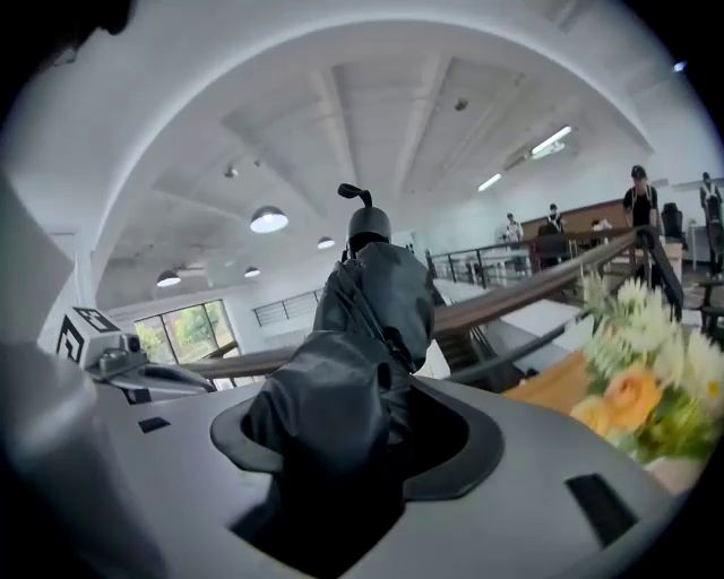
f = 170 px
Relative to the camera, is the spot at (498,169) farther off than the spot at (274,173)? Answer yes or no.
yes
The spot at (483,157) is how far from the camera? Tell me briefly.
Roughly 12.2 feet from the viewpoint.
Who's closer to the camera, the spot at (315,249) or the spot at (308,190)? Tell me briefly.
The spot at (308,190), by the look of it.
